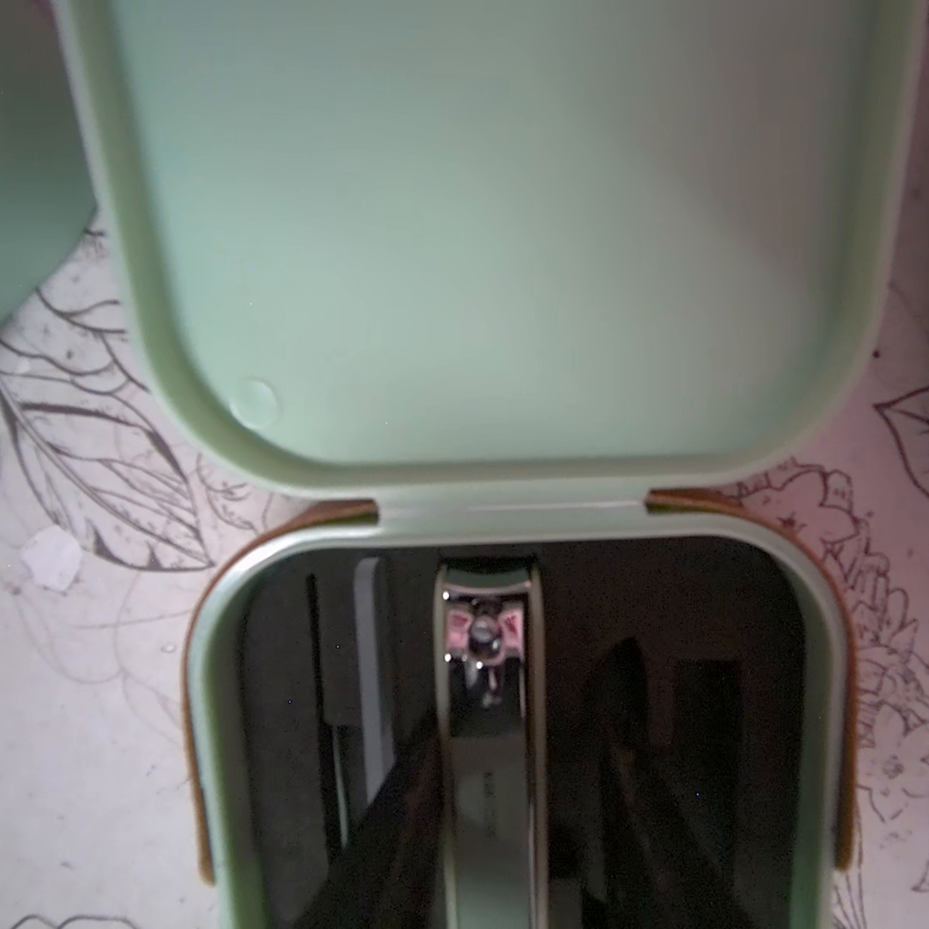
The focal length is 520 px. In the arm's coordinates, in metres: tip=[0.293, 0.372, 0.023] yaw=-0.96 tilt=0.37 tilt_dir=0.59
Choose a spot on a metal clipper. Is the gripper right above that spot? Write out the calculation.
Metal clipper: at (489, 764)
Going straight down, the gripper lands at: (526, 751)
Gap right in the image ≈ -0.006 m
Gap up in the image ≈ 0.003 m
Image right, in the arm's axes = (cos(yaw), sin(yaw)) = (cos(-0.96), sin(-0.96)) = (0.574, -0.819)
Image up, in the arm's axes = (-sin(yaw), cos(yaw)) = (0.819, 0.574)
Move = gap right × image right + gap up × image up = -0.006 × (0.574, -0.819) + 0.003 × (0.819, 0.574) = (-0.001, 0.007) m
New position = tip + move = (0.293, 0.372) + (-0.001, 0.007) = (0.292, 0.379) m
Distance to move = √((-0.001)² + 0.007²) = 0.007 m
Lined up (within 0.02 m)? 0.007 < 0.02, so yes
